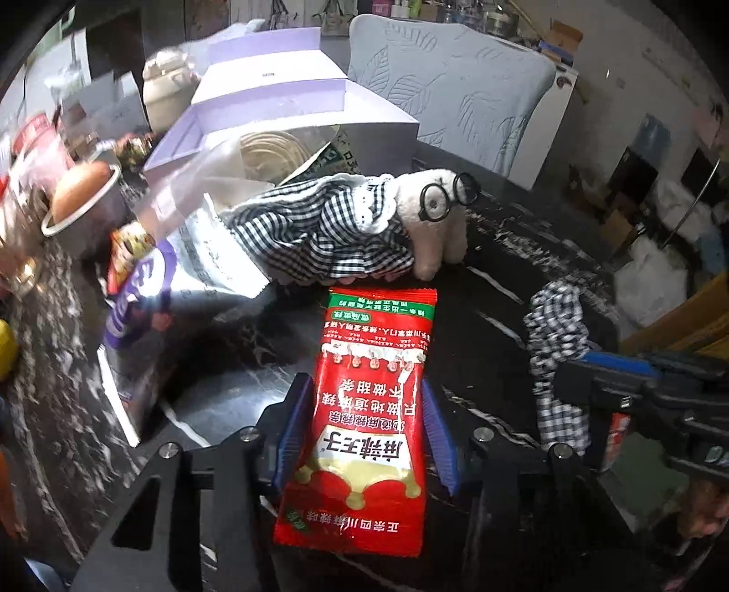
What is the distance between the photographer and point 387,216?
13.0cm

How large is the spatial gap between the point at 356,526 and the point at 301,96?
448 mm

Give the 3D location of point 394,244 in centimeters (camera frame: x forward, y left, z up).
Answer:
(14.2, -1.6, 3.3)

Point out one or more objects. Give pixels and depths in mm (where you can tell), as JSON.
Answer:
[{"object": "bench", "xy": [54, 291]}, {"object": "red printed snack packet", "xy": [365, 410], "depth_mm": 112}]

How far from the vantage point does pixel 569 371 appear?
9.7cm

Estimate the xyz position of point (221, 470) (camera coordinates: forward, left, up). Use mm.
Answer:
(60, 39, -45)

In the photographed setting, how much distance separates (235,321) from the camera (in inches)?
5.67

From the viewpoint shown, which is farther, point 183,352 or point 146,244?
point 146,244

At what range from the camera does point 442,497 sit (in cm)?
10.1

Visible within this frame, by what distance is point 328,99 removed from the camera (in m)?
0.32

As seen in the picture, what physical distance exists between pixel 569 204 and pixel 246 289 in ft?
8.09

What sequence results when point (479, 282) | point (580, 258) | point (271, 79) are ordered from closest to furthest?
point (479, 282)
point (580, 258)
point (271, 79)

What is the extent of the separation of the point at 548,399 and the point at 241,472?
131 millimetres

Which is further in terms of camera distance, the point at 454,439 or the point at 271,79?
the point at 271,79

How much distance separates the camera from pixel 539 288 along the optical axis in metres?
0.17

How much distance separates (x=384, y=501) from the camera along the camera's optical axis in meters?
0.09

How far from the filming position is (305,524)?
85 mm

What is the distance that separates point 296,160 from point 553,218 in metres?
0.26
